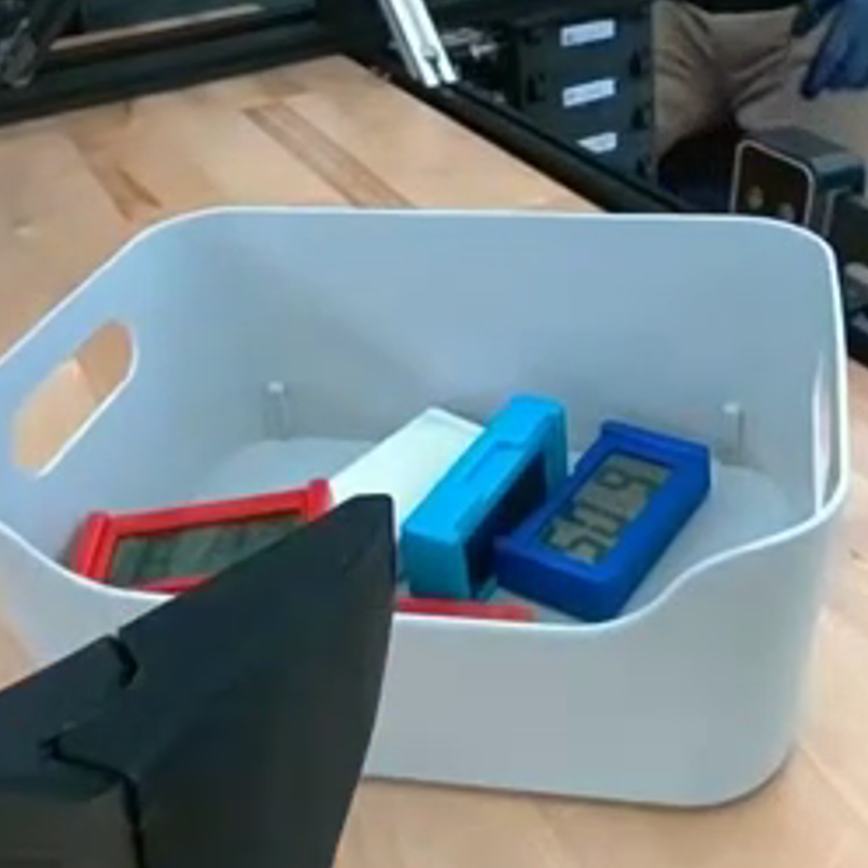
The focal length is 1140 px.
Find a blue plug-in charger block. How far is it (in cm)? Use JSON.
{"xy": [509, 474], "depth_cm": 30.1}
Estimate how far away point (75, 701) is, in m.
0.065
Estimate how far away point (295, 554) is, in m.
0.090
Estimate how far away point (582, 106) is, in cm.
88.8
